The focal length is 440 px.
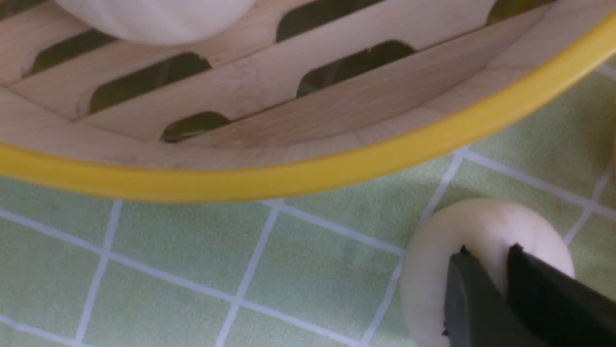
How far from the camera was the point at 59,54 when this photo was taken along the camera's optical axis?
11.2 cm

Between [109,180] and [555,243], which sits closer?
[109,180]

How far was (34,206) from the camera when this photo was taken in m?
0.15

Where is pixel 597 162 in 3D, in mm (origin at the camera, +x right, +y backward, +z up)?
(91, -143, 6)

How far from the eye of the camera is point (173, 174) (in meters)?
0.08

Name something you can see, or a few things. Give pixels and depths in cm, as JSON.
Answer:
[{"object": "crown", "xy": [485, 250], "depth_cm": 11.8}]

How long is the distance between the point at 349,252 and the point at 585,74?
0.09 metres

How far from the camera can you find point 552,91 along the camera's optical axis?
7.6 centimetres

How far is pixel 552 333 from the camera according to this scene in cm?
9.7

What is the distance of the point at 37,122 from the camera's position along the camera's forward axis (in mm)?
101

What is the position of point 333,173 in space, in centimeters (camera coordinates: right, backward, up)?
(0.3, -7.9, 0.1)

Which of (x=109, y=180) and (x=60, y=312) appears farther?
(x=60, y=312)

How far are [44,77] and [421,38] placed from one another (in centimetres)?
9.5

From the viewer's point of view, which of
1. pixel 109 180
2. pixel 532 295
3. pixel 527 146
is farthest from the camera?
pixel 527 146

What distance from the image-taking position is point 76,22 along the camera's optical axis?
0.11 metres

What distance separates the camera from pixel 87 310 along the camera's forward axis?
0.16 metres

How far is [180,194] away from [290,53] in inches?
1.97
